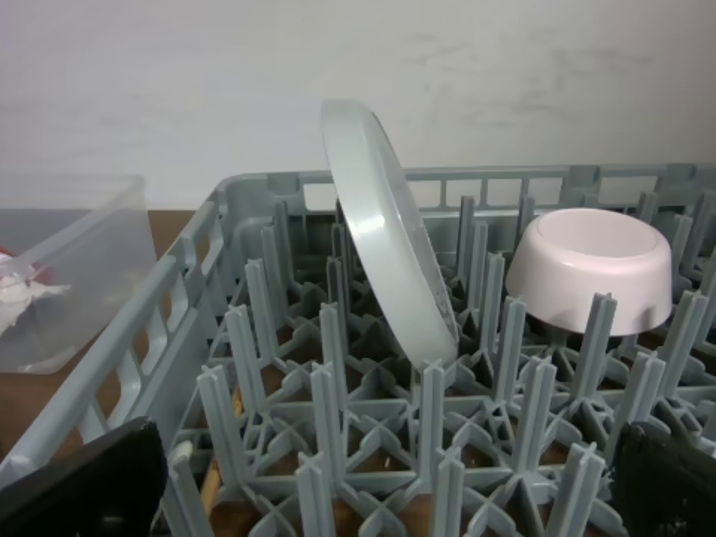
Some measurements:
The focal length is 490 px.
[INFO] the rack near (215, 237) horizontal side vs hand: left
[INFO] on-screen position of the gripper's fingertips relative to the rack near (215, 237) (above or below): below
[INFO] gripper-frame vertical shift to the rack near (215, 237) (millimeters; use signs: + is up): -72
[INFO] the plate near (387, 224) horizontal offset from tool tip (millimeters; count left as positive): 2
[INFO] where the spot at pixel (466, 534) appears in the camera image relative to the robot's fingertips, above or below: below
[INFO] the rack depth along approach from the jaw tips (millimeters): 297
